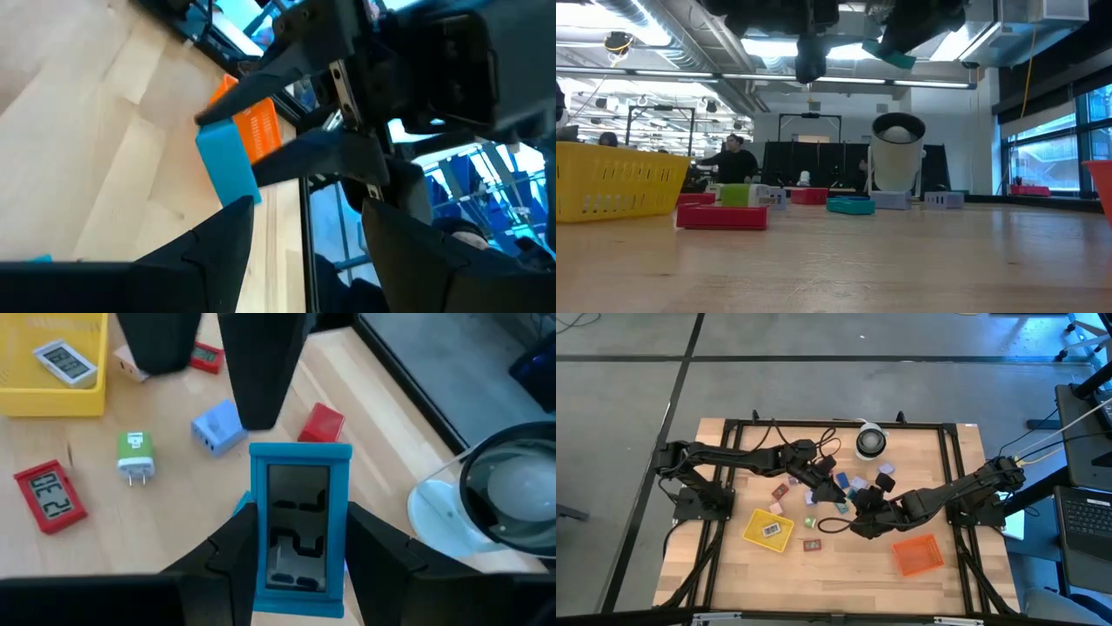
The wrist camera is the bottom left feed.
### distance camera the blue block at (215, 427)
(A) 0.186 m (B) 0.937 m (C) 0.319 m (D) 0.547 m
C

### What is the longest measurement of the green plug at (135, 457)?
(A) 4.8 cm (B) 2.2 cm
A

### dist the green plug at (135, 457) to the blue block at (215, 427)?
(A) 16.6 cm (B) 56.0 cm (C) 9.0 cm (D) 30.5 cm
C

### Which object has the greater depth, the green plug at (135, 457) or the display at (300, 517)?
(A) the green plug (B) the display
A

